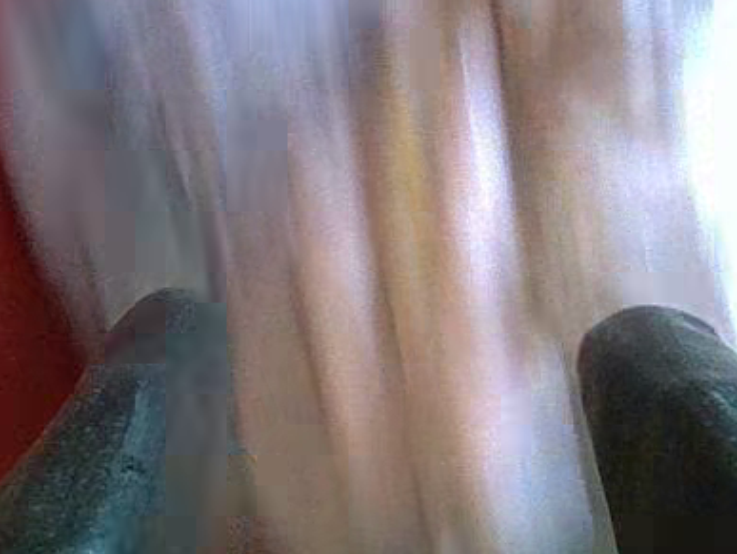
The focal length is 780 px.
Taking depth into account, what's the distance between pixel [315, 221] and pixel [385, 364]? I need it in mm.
91 mm
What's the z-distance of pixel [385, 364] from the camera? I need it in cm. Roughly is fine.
35 cm
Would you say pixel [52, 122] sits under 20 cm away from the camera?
Nope
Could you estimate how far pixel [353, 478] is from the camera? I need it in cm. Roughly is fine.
34 cm
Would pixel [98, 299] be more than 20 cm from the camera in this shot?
Yep
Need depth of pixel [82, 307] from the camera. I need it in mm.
422 mm
